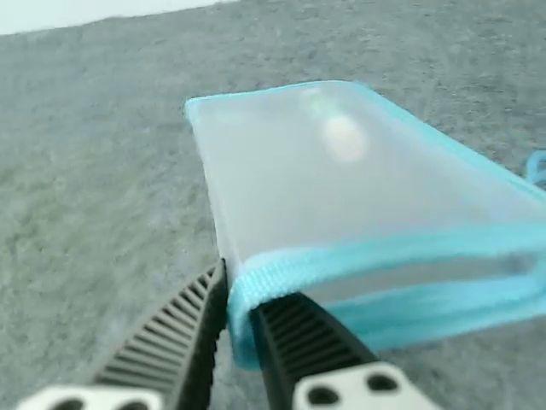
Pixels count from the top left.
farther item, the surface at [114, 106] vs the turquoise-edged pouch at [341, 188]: surface at [114, 106]
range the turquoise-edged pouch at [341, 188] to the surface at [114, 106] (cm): 20.8
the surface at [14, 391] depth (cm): 18.1
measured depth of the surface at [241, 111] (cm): 25.6
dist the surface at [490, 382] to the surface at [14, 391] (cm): 21.7
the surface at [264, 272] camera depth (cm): 10.5
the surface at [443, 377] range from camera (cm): 16.7
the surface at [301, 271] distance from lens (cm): 10.5
